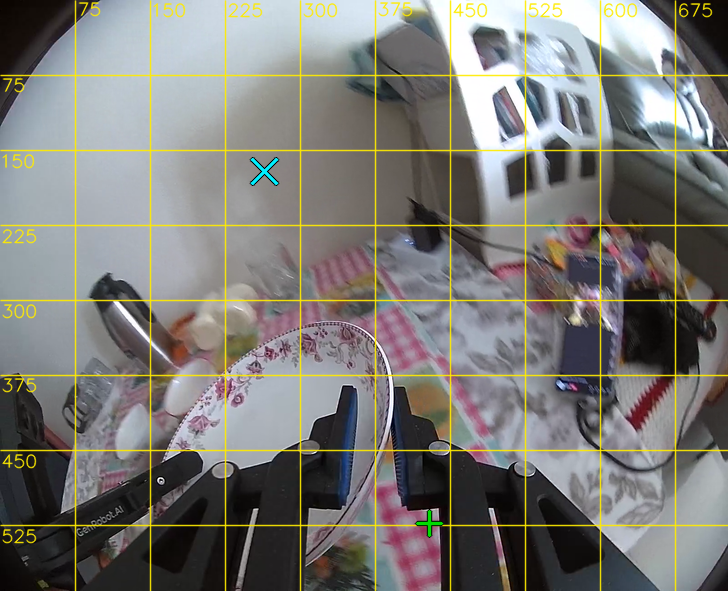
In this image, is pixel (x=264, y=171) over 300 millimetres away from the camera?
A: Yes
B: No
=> A: Yes
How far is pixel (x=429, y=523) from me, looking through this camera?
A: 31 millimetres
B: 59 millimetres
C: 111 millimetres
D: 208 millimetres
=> D: 208 millimetres
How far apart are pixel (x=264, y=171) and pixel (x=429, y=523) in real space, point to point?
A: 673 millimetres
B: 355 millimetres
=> A: 673 millimetres
